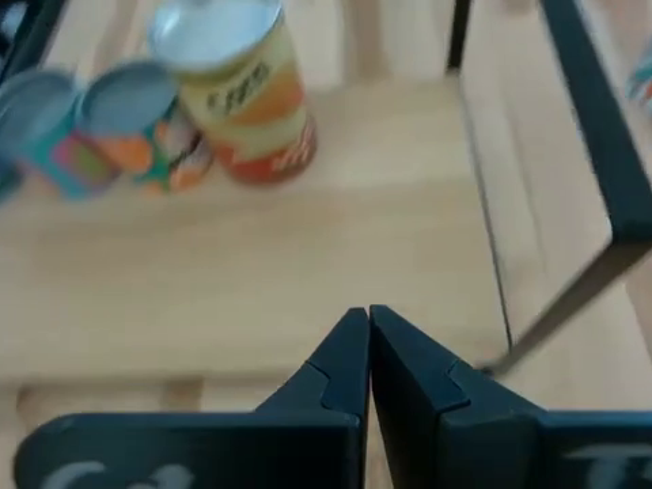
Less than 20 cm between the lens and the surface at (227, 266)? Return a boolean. false
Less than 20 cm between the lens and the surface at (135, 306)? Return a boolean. false
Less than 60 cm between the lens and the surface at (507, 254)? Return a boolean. true
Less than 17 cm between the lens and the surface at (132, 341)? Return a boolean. false
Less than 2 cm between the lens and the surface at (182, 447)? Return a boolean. false
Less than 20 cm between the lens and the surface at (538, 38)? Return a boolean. false
